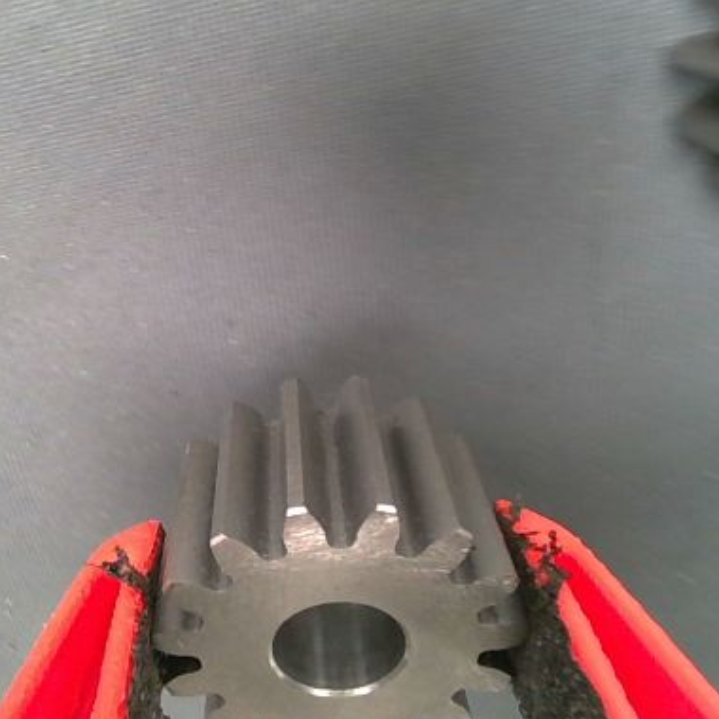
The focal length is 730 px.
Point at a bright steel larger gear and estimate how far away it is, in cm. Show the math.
Pixel: (339, 579)
Endpoints: (163, 573), (511, 562)
Span in pixels = √((511 - 163)² + (573 - 562)²) = 348 px
Real span ≈ 3.7 cm
Distance = focal length × real span / span in pixels = 730 × 3.7 / 348 = 7.8 cm
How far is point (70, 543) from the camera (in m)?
0.16
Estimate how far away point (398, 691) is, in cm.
8.3
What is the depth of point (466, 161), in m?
0.12
